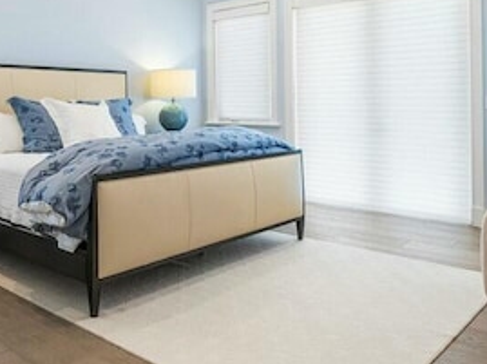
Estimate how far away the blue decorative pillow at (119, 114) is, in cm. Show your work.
Edge pixels: (117, 98), (126, 136)
Actual size ≈ 35.1 cm
Apparent size = √((126 − 117)² + (136 − 98)²) = 39 px
Focal length ≈ 520 px
Depth = focal length × actual size ÷ apparent size = 520 × 35.1 ÷ 39 = 468.0 cm
